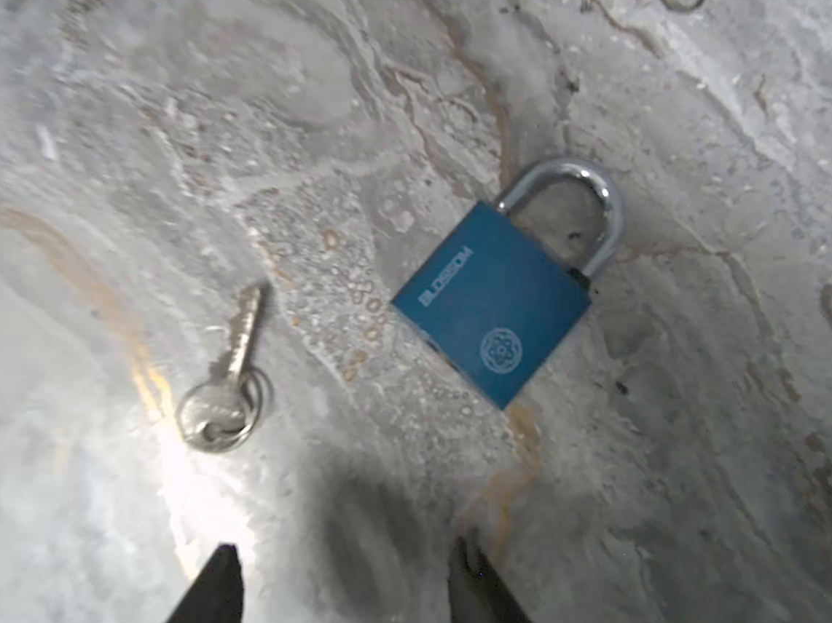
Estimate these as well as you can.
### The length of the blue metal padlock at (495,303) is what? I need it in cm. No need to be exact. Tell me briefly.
6 cm.

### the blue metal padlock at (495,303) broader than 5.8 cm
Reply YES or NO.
NO

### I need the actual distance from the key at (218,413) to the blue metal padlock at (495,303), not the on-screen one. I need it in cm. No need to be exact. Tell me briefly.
Roughly 8 cm in a straight line.

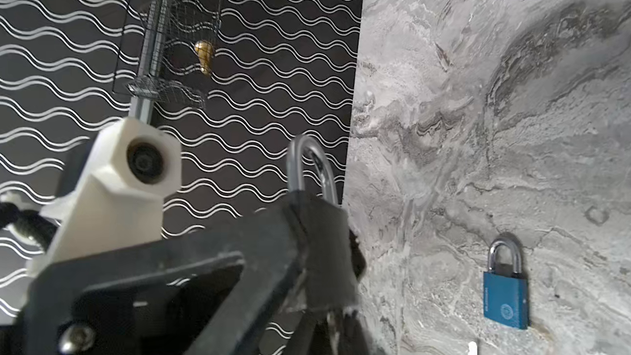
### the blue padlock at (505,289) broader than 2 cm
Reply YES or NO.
YES

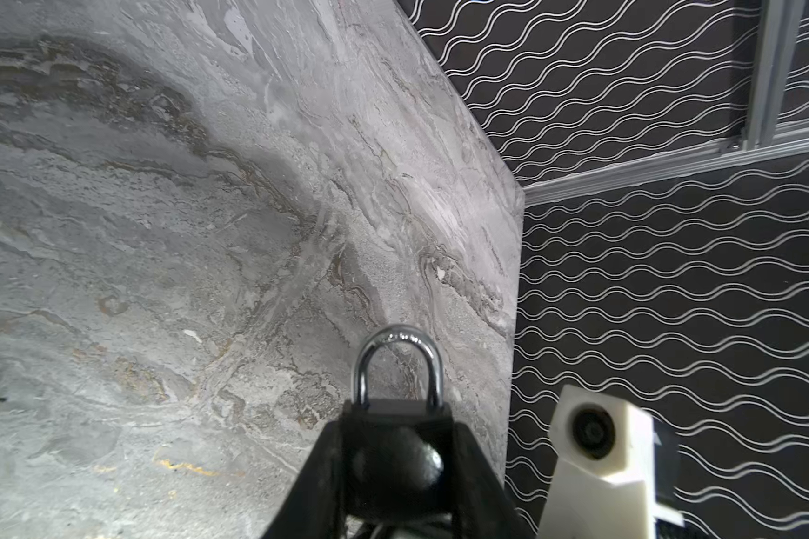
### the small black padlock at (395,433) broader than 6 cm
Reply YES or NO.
NO

